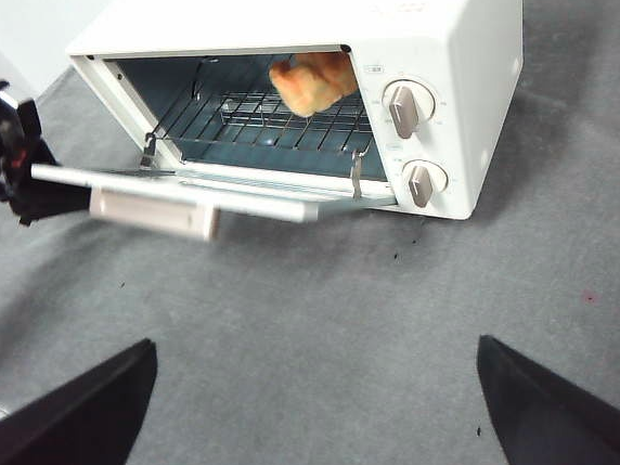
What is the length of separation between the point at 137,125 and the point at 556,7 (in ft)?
1.678

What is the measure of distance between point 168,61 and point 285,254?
0.245m

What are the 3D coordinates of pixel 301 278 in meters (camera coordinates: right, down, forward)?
(-0.008, 0.044, 0.466)

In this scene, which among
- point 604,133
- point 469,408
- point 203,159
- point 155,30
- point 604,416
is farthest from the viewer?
point 203,159

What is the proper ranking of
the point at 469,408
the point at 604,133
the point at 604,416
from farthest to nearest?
1. the point at 604,133
2. the point at 469,408
3. the point at 604,416

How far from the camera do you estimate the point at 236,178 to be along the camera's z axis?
53.1 cm

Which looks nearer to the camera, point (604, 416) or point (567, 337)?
point (604, 416)

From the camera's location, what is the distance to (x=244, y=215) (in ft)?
1.780

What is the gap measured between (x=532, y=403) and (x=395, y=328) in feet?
1.033

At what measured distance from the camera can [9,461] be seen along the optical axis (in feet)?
0.238

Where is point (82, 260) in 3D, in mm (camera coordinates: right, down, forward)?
(-267, 33, 582)

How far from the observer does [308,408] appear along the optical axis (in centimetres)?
38.6

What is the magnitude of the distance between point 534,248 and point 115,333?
405 mm

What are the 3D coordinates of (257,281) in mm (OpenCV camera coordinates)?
(-52, 48, 480)

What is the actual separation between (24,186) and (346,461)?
1.232ft

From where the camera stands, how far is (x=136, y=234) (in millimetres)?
580

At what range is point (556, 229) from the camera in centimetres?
41.2

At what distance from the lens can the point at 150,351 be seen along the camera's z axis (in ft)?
0.391

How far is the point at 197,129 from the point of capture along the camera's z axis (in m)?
0.574

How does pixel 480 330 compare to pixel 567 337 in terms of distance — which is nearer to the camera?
pixel 567 337

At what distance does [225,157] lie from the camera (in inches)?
21.09

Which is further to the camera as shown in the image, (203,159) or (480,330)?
(203,159)

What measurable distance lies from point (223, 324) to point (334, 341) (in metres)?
0.113
